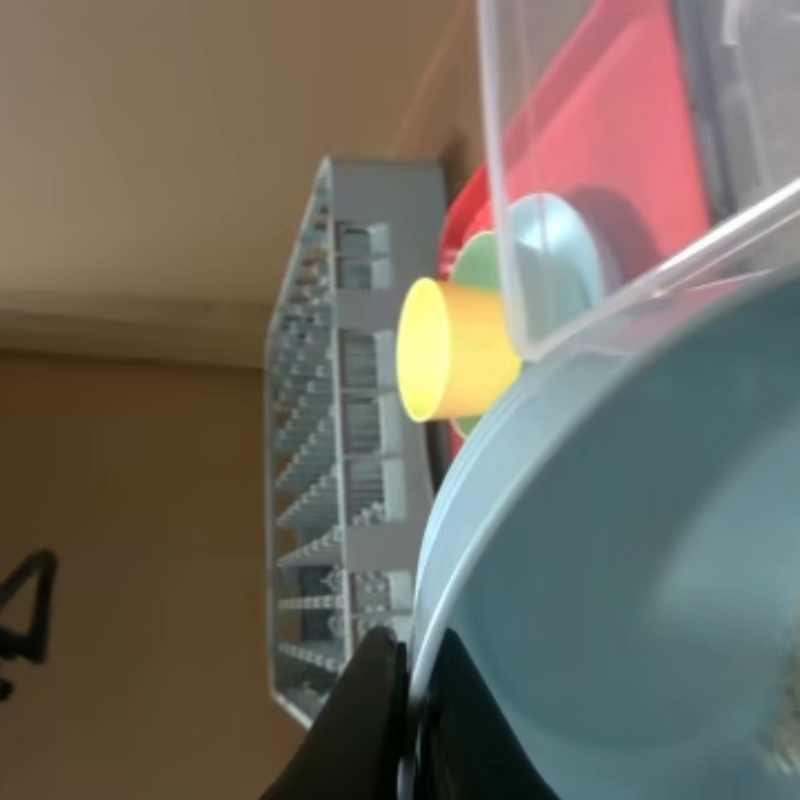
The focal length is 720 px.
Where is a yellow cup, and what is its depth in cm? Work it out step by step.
Pixel: (458, 363)
Edges: (450, 284), (464, 415)
Size in the image = √((464 − 450)² + (415 − 284)²) = 132 px
Actual size ≈ 6.6 cm
Depth = focal length × actual size ÷ size in the image = 720 × 6.6 ÷ 132 = 36.0 cm
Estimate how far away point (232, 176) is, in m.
0.832
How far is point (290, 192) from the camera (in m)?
0.870
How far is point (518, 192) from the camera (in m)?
0.464
